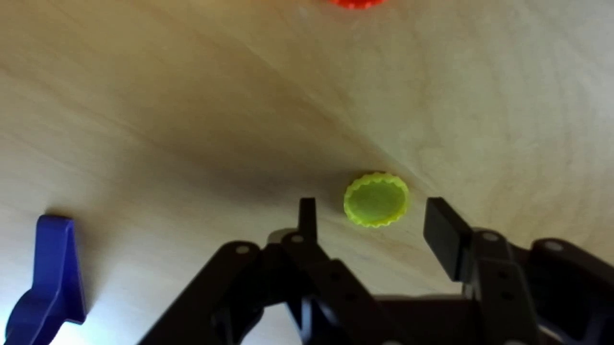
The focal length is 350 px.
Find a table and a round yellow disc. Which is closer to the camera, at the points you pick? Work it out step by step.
Table: pixel (503, 120), depth: about 14.8 cm
Round yellow disc: pixel (375, 200), depth: about 17.0 cm
Depths: 14.8 < 17.0
Closer to the camera: table
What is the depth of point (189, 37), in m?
0.13
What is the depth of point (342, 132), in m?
0.15
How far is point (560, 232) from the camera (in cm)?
19.1
